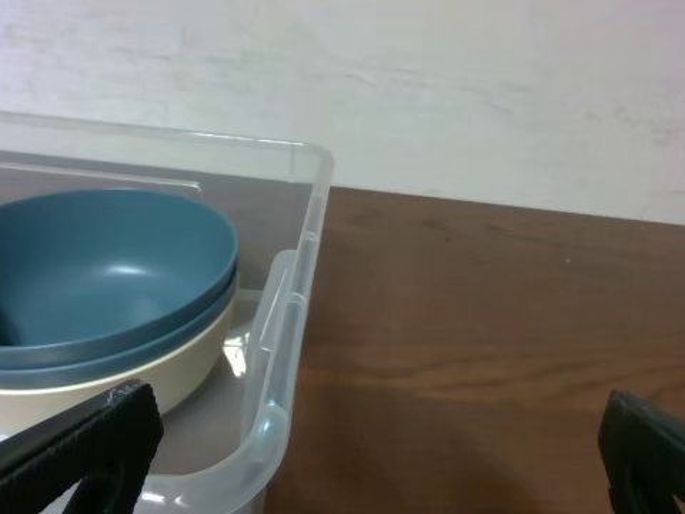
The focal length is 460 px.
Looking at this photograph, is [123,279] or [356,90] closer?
[123,279]

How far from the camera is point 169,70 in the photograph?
1.835ft

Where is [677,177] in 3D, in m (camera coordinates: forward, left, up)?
(0.573, -0.438, 0.104)

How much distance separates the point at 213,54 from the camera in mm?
546

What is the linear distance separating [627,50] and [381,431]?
1.654 feet

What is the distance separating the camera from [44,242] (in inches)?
12.69

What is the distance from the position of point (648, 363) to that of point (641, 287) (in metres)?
0.130

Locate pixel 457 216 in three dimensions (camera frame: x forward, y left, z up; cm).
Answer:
(58.4, -14.8, 5.2)

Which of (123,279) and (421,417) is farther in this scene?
(123,279)

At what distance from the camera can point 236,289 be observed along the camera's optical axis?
289 millimetres

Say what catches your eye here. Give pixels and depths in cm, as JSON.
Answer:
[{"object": "cream bowl", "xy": [174, 376], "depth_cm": 25.3}]

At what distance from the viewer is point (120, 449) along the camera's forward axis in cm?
9.0

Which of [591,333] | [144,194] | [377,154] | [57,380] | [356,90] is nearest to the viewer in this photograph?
[57,380]

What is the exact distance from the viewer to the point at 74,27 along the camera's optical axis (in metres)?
0.544

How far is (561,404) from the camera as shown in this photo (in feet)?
1.073

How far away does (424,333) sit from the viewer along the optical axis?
38.5 cm

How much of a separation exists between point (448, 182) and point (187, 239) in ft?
1.241
